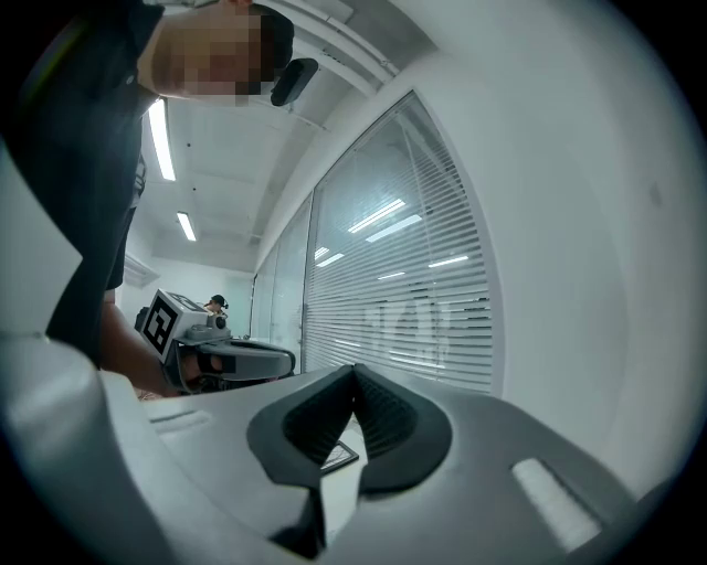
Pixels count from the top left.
- Report the depth value at the spot at (x=241, y=185). Measure in m. Tell me briefly.
- Measured from the camera, the spot at (x=241, y=185) is 2.643 m away.
- What's the distance from my viewpoint to the spot at (x=307, y=257), in m? Tell me briefly.
- The range from the camera to the spot at (x=307, y=257) is 1.295 m.
- Distance from camera to the spot at (x=367, y=131): does it exceed 2 m?
- no
- Estimate the camera's range to the spot at (x=433, y=169). Measure in m. Tell me briefly.
- From the lens, the spot at (x=433, y=169) is about 0.517 m away.
